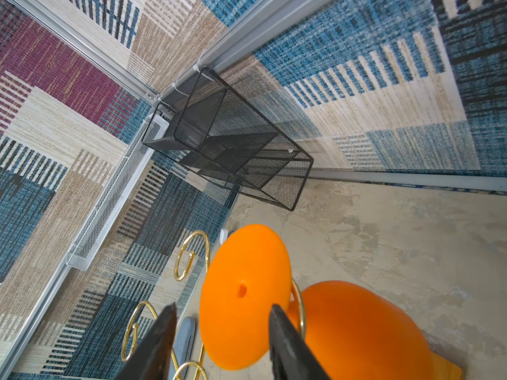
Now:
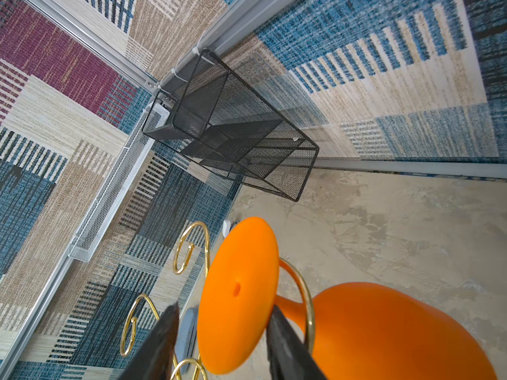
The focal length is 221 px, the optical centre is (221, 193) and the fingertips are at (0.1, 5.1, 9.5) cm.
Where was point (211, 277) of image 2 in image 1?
[214, 280]
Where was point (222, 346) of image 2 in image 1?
[224, 345]
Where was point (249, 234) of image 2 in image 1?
[254, 238]
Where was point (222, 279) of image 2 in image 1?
[226, 281]
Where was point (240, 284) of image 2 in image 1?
[246, 285]
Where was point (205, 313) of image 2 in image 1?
[208, 315]
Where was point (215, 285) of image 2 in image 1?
[219, 287]
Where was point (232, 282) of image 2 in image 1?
[237, 284]
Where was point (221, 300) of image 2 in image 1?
[225, 301]
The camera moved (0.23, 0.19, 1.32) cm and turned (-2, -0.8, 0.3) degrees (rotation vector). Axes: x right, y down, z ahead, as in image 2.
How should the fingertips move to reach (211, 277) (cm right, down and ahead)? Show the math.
In image 1: (214, 280)
Lens distortion: small
With the camera's turn undone = (214, 280) rotated by (2, 0.8, -0.3) degrees = (218, 271)
Parallax in x = 218 - 211 = 7 px, too small to triangulate
Depth ≈ 14.9 cm
Right of the camera ≈ -0.7 cm
Down from the camera ≈ 5.3 cm
Offset = (right, down, depth) - fingertips = (-0.7, 5.3, 14.9) - (0.1, 5.1, 9.5) = (-0.8, 0.2, 5.4) cm
Between the fingers? no
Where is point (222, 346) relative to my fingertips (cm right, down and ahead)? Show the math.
In image 1: (224, 345)
Lens distortion: small, but non-square pixels can throw off triangulation
Depth ≈ 10.6 cm
Right of the camera ≈ 0.0 cm
Down from the camera ≈ 6.9 cm
Offset = (right, down, depth) - fingertips = (0.0, 6.9, 10.6) - (0.1, 5.1, 9.5) = (-0.1, 1.8, 1.1) cm
Between the fingers? no
